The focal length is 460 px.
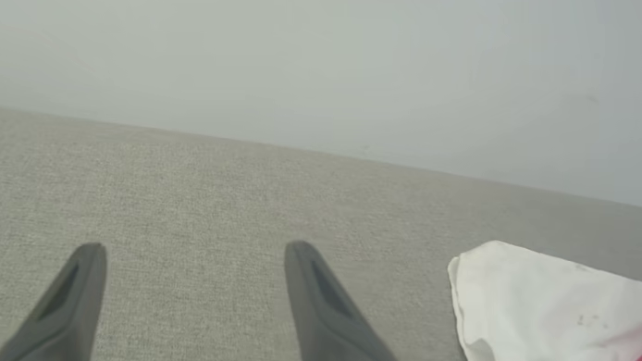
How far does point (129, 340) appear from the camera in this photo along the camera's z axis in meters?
0.189

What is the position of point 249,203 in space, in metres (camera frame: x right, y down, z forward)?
(-0.051, 0.016, 0.317)

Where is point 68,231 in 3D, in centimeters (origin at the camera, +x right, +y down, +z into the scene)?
(-14.3, 2.8, 23.3)

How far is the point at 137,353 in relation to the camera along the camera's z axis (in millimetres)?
185

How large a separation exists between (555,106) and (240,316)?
59.8 centimetres

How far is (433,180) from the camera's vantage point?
0.455 metres

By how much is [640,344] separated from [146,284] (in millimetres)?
252

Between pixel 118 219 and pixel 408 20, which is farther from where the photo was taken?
pixel 408 20

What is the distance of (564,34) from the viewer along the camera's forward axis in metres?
0.635

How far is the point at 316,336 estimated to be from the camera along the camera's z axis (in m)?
0.083

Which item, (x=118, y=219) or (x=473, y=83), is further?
(x=473, y=83)

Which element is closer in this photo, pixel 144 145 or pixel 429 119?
pixel 144 145

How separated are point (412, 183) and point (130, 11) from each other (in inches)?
13.92

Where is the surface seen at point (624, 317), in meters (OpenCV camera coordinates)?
(0.154, 0.071, 0.261)

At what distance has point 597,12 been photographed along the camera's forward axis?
2.069ft

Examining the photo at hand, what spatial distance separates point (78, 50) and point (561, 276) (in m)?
0.509

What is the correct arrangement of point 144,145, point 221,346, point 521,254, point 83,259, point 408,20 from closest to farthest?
point 83,259, point 221,346, point 521,254, point 144,145, point 408,20

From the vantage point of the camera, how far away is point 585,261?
0.389 metres

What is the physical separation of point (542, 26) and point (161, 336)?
0.596m

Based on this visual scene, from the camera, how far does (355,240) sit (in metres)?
0.315

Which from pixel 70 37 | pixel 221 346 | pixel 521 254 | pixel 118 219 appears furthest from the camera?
pixel 70 37

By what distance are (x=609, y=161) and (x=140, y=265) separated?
73.1cm

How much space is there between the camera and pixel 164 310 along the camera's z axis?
0.686 ft
